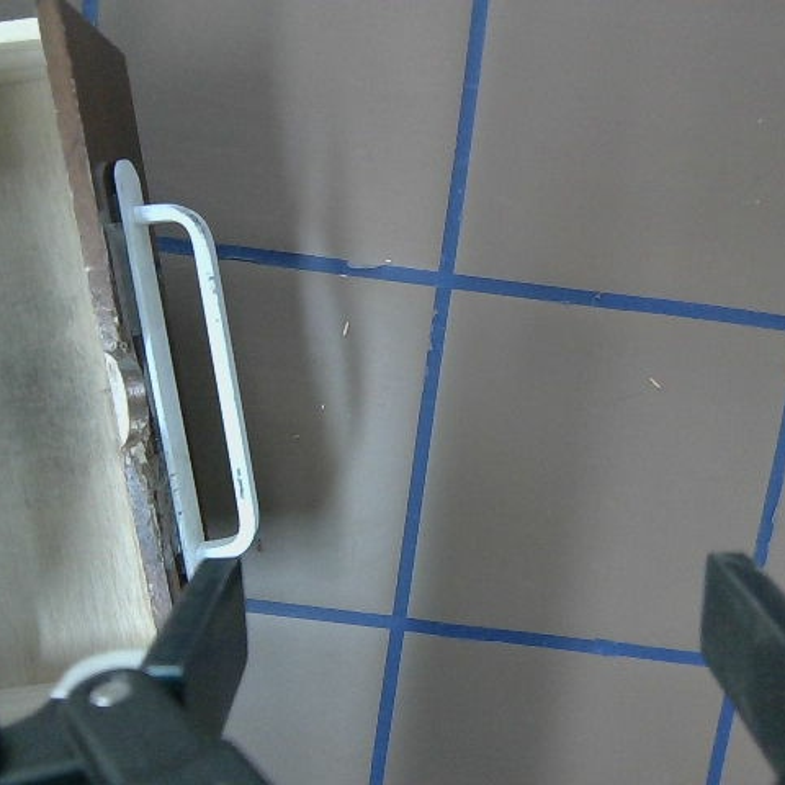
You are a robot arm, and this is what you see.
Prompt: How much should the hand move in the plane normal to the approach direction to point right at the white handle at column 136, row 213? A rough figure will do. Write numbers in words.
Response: one hundred thirty-eight millimetres left, seventy-seven millimetres up

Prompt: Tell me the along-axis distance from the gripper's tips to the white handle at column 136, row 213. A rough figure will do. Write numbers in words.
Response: one hundred ninety-one millimetres

